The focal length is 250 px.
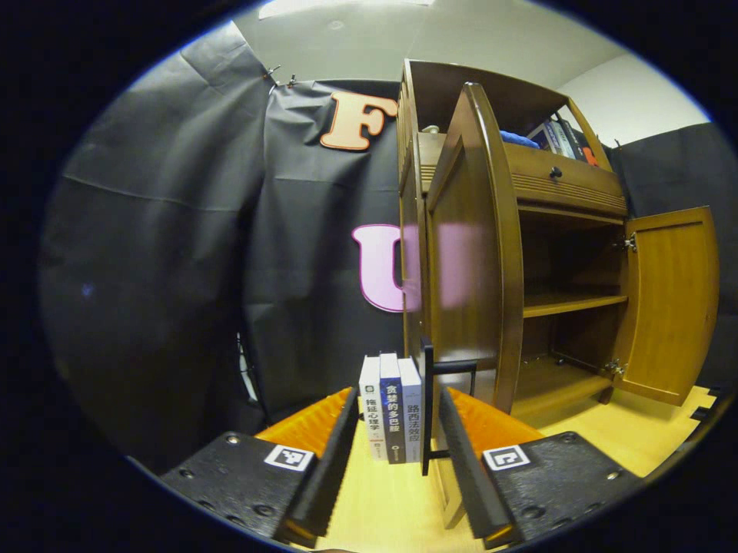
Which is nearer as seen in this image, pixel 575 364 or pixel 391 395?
pixel 391 395

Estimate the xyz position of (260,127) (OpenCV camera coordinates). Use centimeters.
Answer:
(-33.4, -48.8, 54.2)

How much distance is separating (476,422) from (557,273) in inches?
33.70

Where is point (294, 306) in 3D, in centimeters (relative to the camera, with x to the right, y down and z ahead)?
(-19.7, 8.7, 62.2)

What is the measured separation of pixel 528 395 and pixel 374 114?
1181 mm

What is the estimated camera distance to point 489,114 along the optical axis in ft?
0.435

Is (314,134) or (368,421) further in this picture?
(314,134)

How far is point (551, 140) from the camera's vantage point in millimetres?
482

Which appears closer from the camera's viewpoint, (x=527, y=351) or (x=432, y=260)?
(x=432, y=260)

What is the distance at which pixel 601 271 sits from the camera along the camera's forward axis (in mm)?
457

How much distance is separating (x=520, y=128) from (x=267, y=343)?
1190mm

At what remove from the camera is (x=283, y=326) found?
595mm

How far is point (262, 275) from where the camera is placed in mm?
563

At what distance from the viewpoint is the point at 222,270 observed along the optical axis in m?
0.448

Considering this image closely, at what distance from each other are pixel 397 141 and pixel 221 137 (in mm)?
575

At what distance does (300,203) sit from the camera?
0.641 m

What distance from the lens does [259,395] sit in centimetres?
53.2

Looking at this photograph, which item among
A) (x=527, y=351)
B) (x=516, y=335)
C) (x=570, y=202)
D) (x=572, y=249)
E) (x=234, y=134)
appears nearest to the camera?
(x=516, y=335)

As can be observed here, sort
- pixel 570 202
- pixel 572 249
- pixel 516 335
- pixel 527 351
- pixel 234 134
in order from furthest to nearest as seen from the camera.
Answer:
pixel 527 351 > pixel 572 249 > pixel 234 134 > pixel 570 202 > pixel 516 335

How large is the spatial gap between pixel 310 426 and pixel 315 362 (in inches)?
25.15

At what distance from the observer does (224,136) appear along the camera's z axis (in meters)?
0.419

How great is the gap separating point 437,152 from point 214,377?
0.669m

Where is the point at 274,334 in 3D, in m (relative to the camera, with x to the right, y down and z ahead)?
(-0.242, 0.163, 0.575)
